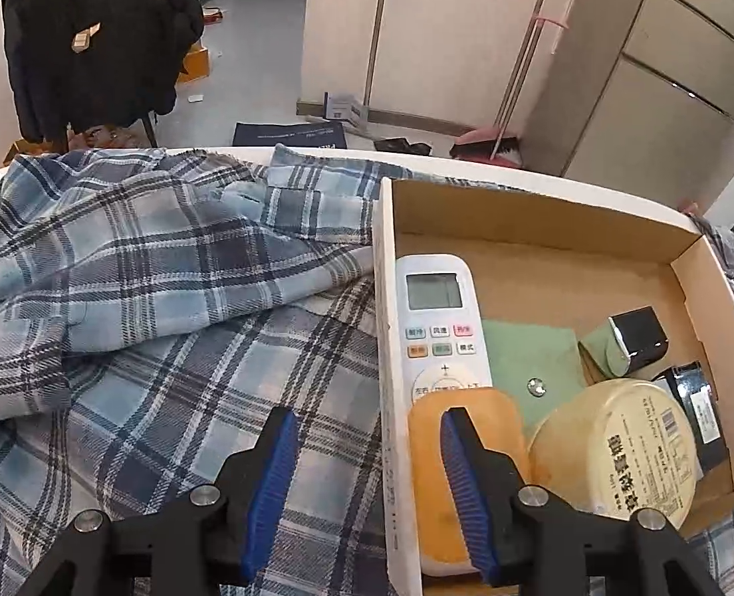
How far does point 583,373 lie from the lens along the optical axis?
0.190 m

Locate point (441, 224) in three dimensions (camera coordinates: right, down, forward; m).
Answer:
(0.041, -0.040, 0.220)

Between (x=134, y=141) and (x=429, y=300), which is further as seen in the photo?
(x=134, y=141)

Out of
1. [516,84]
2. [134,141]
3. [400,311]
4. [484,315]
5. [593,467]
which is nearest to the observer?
[593,467]

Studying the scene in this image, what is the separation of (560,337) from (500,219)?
73 millimetres

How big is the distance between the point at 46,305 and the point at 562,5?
1634 mm

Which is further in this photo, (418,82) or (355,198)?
(418,82)

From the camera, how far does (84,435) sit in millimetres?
133

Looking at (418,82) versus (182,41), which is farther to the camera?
(418,82)

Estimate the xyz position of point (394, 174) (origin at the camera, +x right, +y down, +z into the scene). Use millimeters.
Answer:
(18, -81, 259)

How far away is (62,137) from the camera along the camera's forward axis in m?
1.061

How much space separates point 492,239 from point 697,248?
0.543ft

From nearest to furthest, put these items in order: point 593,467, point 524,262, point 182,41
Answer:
point 593,467 < point 524,262 < point 182,41

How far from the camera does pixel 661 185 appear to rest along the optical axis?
1126 millimetres

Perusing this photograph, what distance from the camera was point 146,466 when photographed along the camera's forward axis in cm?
13.7

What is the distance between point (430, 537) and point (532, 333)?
12.4cm

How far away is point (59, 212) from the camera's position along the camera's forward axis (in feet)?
0.572

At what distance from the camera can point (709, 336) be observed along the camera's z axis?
21.0cm

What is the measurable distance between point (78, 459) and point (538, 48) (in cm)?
165.6

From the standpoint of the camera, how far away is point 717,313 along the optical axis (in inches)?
8.07

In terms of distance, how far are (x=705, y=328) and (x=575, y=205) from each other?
14.0 cm

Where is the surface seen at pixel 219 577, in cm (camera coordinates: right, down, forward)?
(-2.8, 5.2, 6.0)

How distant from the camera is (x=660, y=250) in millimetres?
236
